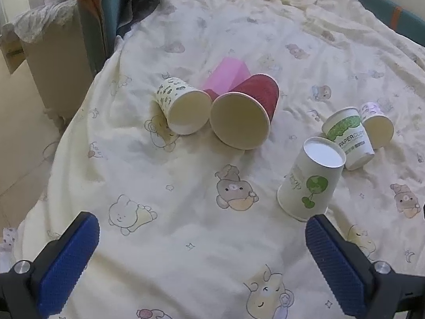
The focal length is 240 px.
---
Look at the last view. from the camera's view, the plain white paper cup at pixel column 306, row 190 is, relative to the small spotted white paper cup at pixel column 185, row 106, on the right.
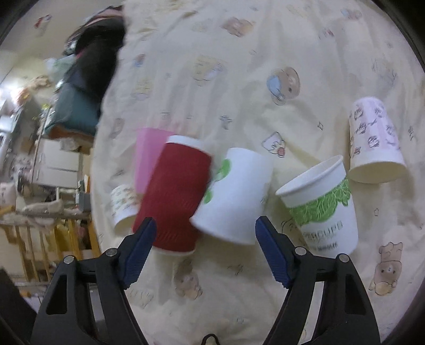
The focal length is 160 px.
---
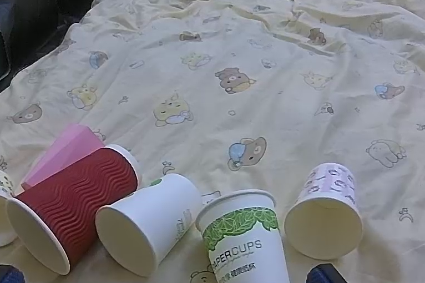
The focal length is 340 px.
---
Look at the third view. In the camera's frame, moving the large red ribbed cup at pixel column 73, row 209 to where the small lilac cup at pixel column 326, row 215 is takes 8.4 inches to the right, 0.1 inches down and 1.3 inches back.
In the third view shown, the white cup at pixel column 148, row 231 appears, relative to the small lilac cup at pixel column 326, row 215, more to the left.
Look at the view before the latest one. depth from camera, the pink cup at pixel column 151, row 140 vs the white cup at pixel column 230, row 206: farther
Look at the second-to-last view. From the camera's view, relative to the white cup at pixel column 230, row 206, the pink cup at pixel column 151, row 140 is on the left.
